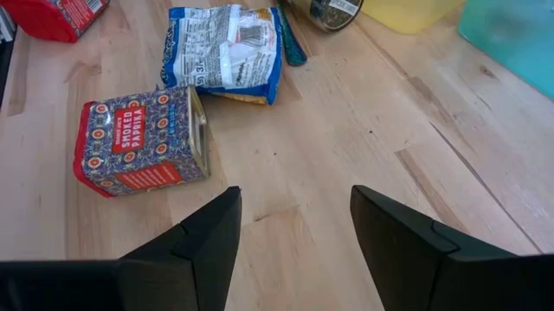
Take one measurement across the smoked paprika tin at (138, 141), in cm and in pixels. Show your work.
True size ~ 7.1 cm
Edges: (131, 95), (147, 189)
Size in the image = sqrt((147 - 131)**2 + (189 - 95)**2) = 95 px
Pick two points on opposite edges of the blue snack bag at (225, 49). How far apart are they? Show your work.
True size ~ 11.2 cm
Edges: (165, 41), (281, 57)
Size in the image = sqrt((281 - 165)**2 + (57 - 41)**2) = 117 px
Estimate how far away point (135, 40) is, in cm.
31.6
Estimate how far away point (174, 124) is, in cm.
19.4
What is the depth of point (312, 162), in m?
0.222
